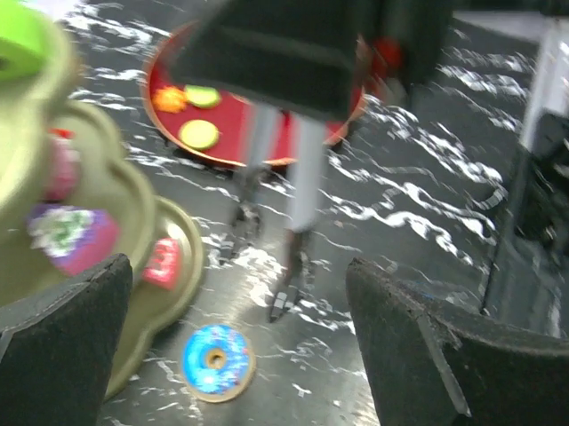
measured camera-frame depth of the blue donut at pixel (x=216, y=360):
356 millimetres
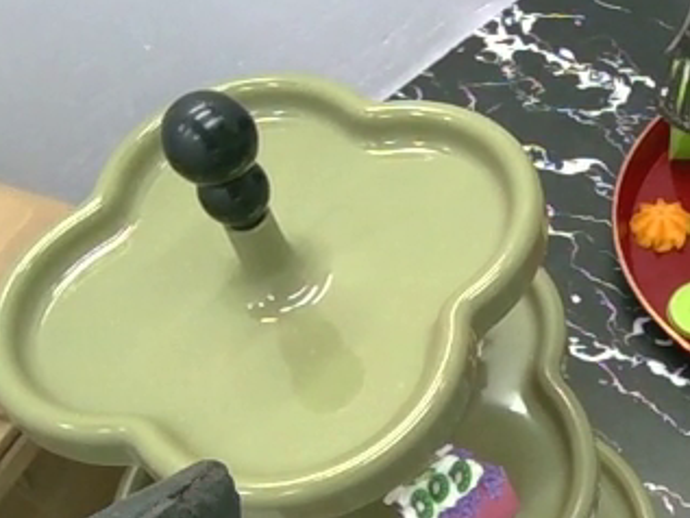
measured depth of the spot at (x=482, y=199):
351 millimetres
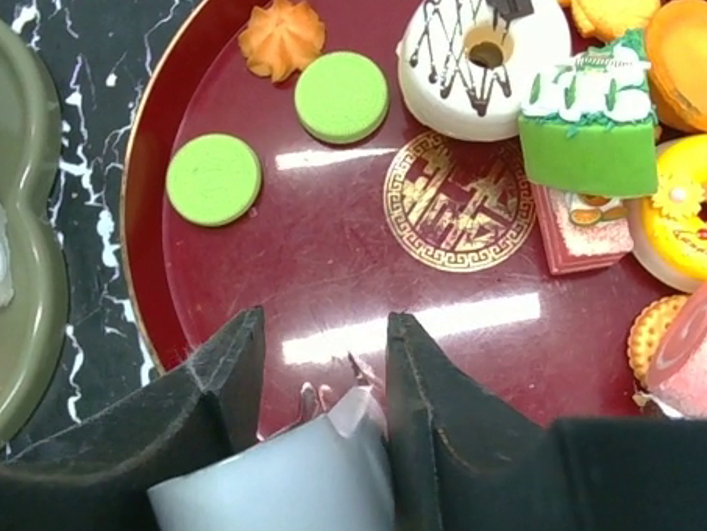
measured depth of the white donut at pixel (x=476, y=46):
272 millimetres
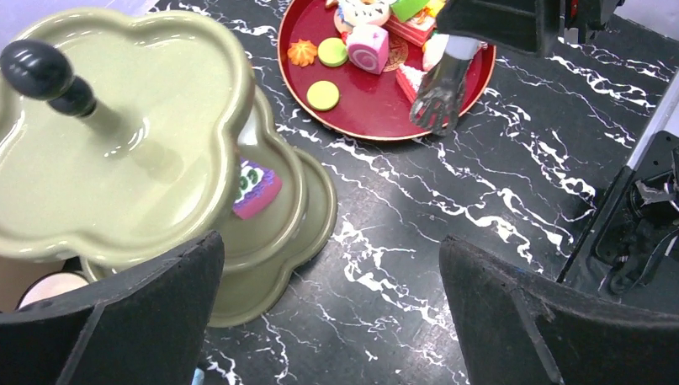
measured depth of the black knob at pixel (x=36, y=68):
172 millimetres
